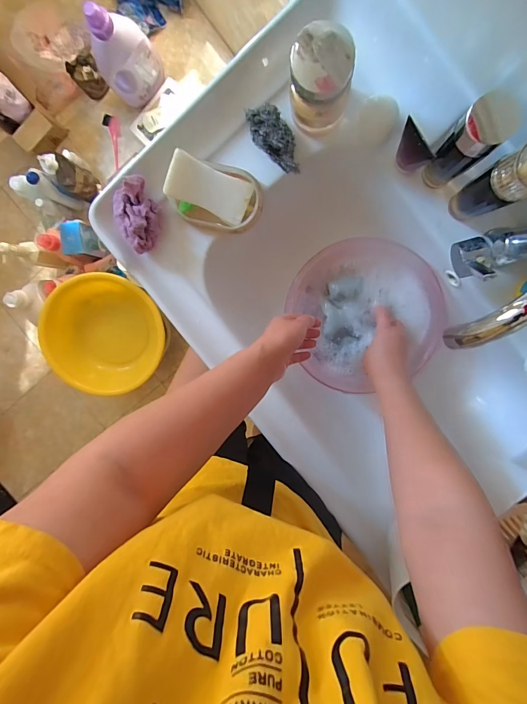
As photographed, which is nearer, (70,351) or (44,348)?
(44,348)

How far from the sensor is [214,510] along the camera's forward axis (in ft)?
0.920

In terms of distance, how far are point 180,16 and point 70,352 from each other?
1.095m

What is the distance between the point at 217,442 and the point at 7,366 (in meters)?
1.369

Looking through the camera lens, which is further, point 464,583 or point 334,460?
point 334,460

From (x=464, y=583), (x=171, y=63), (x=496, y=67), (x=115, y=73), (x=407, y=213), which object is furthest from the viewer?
(x=171, y=63)

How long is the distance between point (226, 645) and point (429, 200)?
51.6 cm

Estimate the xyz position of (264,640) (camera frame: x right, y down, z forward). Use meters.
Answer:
(0.001, 0.153, 0.190)

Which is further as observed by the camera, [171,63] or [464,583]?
[171,63]

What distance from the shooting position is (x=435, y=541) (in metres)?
0.297

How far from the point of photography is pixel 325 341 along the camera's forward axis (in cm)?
60.6

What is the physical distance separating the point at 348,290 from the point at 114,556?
18.86 inches

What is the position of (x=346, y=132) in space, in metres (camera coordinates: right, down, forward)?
(0.107, -0.285, 0.463)

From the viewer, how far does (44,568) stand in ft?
0.606

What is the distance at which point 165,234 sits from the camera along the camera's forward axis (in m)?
0.529

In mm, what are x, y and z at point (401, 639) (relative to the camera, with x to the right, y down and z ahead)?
(85, 176, 219)

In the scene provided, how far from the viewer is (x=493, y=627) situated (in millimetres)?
232

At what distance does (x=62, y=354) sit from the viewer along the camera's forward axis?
1.127 m

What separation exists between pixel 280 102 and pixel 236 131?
0.224 feet

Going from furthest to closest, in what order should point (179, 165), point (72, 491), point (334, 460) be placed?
1. point (334, 460)
2. point (179, 165)
3. point (72, 491)

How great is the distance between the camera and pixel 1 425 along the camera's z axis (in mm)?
1401

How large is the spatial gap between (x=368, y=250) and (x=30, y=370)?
53.27 inches

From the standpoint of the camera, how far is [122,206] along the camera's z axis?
19.19 inches
